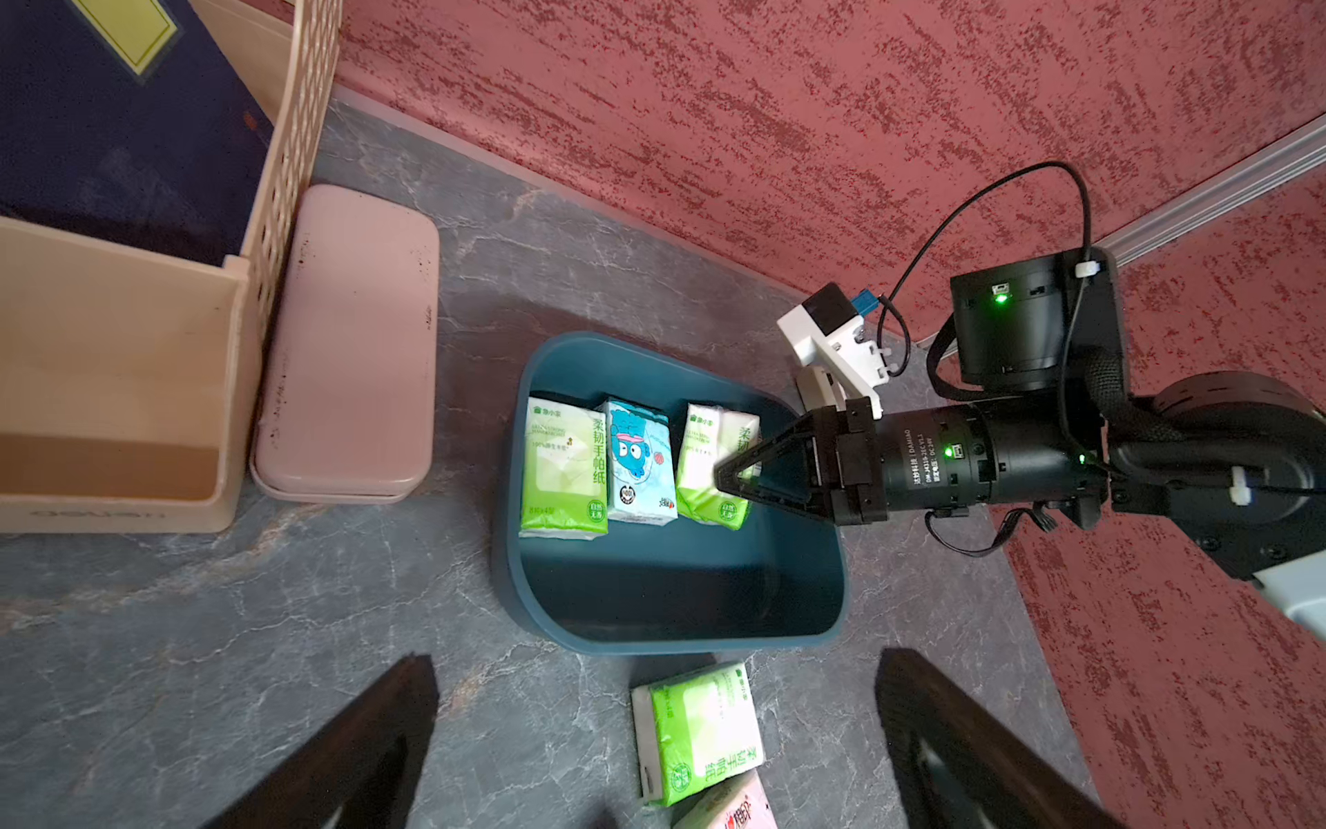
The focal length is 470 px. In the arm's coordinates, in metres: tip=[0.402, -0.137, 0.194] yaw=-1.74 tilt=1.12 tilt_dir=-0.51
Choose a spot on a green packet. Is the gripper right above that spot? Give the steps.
Green packet: at (697, 727)
Spot straight below the gripper: (443, 695)
Error right in the picture ≈ 0.132 m
Error up in the picture ≈ -0.013 m
Picture right, in the arm's axes = (cos(yaw), sin(yaw)) = (cos(-1.74), sin(-1.74)) = (-0.168, -0.986)
Picture up, in the arm's axes = (-sin(yaw), cos(yaw)) = (0.986, -0.168)
Move = error right × picture right + error up × picture up = 0.132 × (-0.168, -0.986) + (-0.013) × (0.986, -0.168) = (-0.035, -0.128) m
New position = tip + move = (0.402, -0.137) + (-0.035, -0.128) = (0.367, -0.265) m
Distance to move = √((-0.035)² + (-0.128)²) = 0.133 m
Lined up (within 0.02 m)? 0.133 ≥ 0.02, so no
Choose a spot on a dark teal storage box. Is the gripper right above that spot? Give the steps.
Dark teal storage box: at (679, 588)
Spot straight below the gripper: (443, 695)
Error right in the picture ≈ 0.139 m
Error up in the picture ≈ 0.061 m
Picture right, in the arm's axes = (cos(yaw), sin(yaw)) = (cos(-1.74), sin(-1.74)) = (-0.168, -0.986)
Picture up, in the arm's axes = (-sin(yaw), cos(yaw)) = (0.986, -0.168)
Move = error right × picture right + error up × picture up = 0.139 × (-0.168, -0.986) + 0.061 × (0.986, -0.168) = (0.037, -0.147) m
New position = tip + move = (0.402, -0.137) + (0.037, -0.147) = (0.439, -0.284) m
Distance to move = √(0.037² + (-0.147)²) = 0.152 m
Lined up (within 0.02 m)? 0.152 ≥ 0.02, so no
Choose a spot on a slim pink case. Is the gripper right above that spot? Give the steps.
Slim pink case: at (342, 433)
Spot straight below the gripper: (443, 695)
Error right in the picture ≈ -0.074 m
Error up in the picture ≈ 0.098 m
Picture right, in the arm's axes = (cos(yaw), sin(yaw)) = (cos(-1.74), sin(-1.74)) = (-0.168, -0.986)
Picture up, in the arm's axes = (-sin(yaw), cos(yaw)) = (0.986, -0.168)
Move = error right × picture right + error up × picture up = -0.074 × (-0.168, -0.986) + 0.098 × (0.986, -0.168) = (0.109, 0.056) m
New position = tip + move = (0.402, -0.137) + (0.109, 0.056) = (0.511, -0.081) m
Distance to move = √(0.109² + 0.056²) = 0.123 m
Lined up (within 0.02 m)? 0.123 ≥ 0.02, so no
